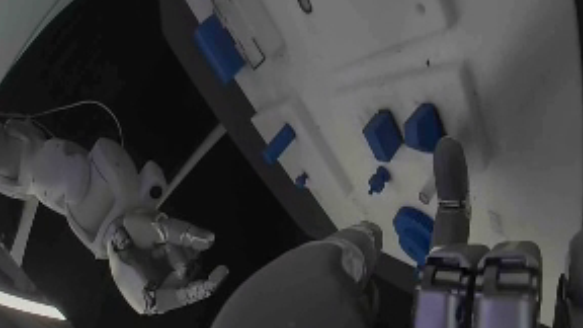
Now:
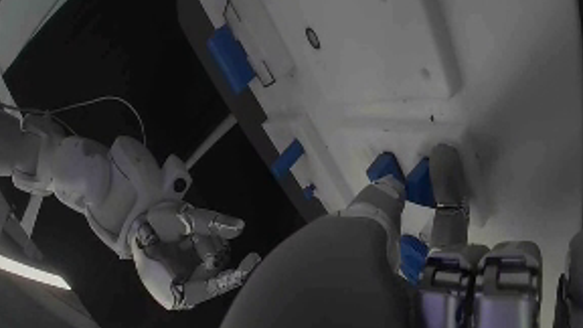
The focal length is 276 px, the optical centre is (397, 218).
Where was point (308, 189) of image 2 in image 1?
[300, 180]
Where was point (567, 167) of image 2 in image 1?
[566, 85]
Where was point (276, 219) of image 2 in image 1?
[267, 229]
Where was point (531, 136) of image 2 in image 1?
[528, 60]
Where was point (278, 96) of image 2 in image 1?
[267, 82]
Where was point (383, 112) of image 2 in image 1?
[377, 69]
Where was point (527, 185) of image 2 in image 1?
[527, 115]
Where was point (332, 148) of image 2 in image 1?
[324, 127]
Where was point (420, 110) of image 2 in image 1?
[415, 56]
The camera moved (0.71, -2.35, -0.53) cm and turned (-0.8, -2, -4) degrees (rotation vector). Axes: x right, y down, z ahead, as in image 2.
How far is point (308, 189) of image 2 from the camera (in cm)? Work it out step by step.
Match in image 1: (300, 180)
Lens distortion: too large to triangulate
Estimated depth ≈ 33.8 cm
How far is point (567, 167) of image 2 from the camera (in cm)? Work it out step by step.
Match in image 1: (566, 85)
Lens distortion: too large to triangulate
Estimated depth ≈ 9.8 cm
